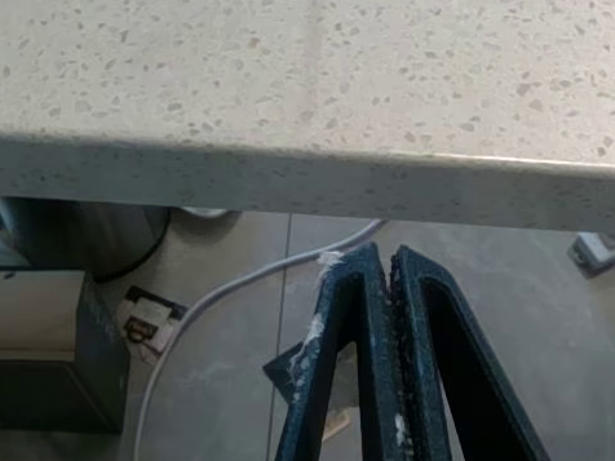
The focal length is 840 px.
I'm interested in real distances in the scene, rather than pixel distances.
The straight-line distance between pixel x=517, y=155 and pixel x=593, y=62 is 4.6 cm.
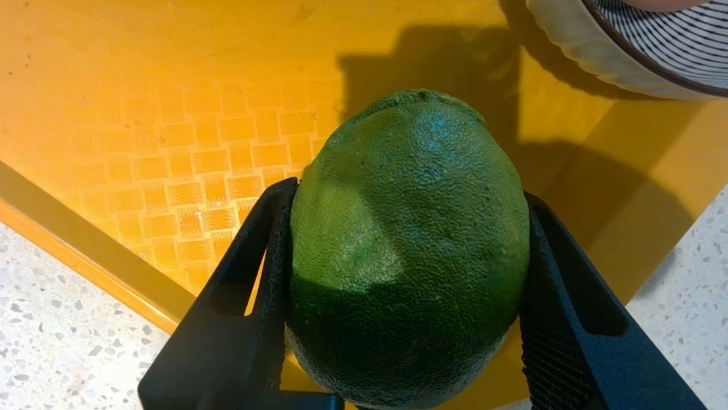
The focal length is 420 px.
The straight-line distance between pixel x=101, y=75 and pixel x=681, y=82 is 17.0 cm.
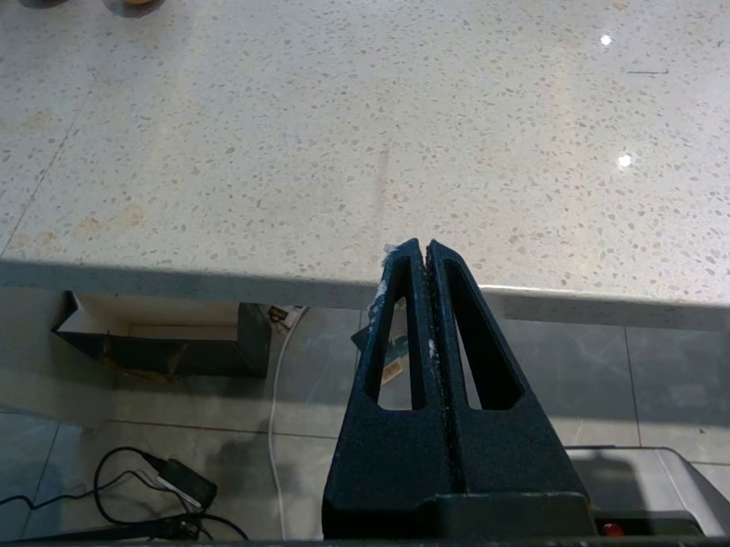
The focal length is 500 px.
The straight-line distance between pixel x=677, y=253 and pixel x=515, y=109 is 11.8 cm.
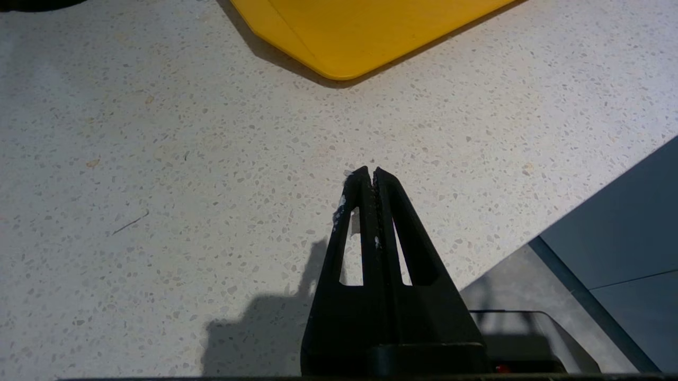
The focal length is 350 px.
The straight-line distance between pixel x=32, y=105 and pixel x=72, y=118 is 3.5 cm.
